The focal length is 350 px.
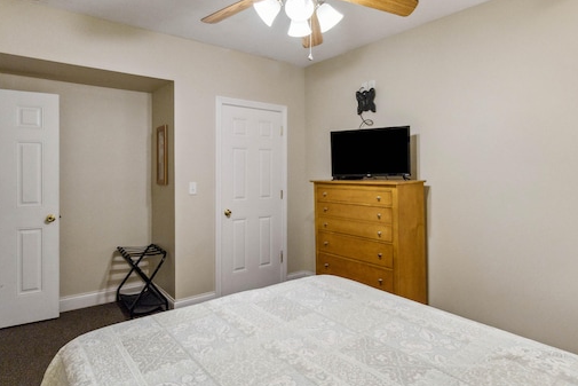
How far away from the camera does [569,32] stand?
2.23 meters

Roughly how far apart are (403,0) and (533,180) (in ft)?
5.05

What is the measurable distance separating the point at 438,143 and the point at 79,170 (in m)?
3.38

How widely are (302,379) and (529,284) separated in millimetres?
2119

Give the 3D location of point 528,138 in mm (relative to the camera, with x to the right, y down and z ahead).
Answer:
(1657, -381, 2434)

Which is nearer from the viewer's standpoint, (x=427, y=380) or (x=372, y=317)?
(x=427, y=380)

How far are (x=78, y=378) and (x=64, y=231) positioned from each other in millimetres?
2746

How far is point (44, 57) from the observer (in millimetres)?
2672

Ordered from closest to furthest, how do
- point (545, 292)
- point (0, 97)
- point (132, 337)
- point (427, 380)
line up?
1. point (427, 380)
2. point (132, 337)
3. point (545, 292)
4. point (0, 97)

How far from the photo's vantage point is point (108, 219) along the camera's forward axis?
3.61 meters

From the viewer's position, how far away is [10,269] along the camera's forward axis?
3.00m

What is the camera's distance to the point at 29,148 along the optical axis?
119 inches

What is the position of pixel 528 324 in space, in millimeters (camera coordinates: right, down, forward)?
(1668, 918, 2474)

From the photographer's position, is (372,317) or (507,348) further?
(372,317)

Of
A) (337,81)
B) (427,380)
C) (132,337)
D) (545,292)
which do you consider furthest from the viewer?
(337,81)

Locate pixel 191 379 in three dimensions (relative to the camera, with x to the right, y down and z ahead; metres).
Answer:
(-0.30, 0.58, 1.10)

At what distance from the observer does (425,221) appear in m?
3.05

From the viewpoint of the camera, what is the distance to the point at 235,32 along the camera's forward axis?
3.16m

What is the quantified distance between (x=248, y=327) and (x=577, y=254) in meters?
2.15

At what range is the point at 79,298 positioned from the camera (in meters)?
3.44

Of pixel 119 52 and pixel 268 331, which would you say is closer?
pixel 268 331

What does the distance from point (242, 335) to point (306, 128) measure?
3.17 meters

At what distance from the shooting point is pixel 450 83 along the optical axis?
2.86 m
